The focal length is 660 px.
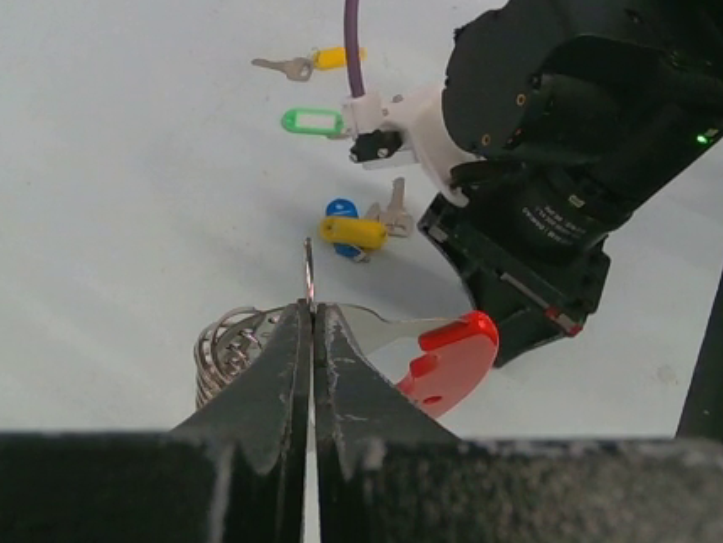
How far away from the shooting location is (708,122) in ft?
0.86

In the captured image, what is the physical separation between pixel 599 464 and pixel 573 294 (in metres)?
0.31

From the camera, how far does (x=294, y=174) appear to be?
0.49m

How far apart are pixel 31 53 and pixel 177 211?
8.46 inches

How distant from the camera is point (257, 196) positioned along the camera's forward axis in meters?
0.48

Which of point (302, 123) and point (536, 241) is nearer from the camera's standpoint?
point (536, 241)

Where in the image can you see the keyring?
(445,356)

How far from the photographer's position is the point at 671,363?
44.2 centimetres

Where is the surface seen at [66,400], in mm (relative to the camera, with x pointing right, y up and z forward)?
(-177, -77, 387)

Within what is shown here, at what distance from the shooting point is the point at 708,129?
267mm

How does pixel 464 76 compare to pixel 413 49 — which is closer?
pixel 464 76

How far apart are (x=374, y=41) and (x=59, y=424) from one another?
0.40 meters

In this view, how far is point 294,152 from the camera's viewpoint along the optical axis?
19.69 inches

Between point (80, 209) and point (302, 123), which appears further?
point (302, 123)

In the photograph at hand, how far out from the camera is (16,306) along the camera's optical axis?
0.41m

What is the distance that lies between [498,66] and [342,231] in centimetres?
22.8

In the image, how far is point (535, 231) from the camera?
12.80 inches

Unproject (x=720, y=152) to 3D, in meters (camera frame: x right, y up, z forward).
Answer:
(0.289, 0.096, 0.543)
